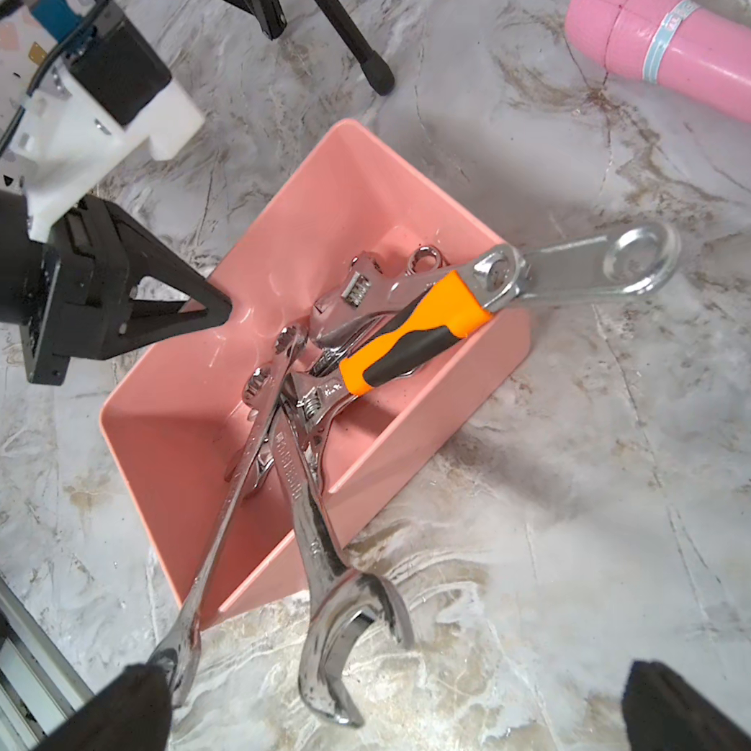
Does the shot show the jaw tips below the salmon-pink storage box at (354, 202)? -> Yes.
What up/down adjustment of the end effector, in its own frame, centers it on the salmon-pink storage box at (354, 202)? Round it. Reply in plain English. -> Just 6 cm up.
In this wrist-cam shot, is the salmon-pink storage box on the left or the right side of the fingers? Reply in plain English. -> I'd say left.
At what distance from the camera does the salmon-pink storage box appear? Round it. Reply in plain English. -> About 32 cm from the camera.
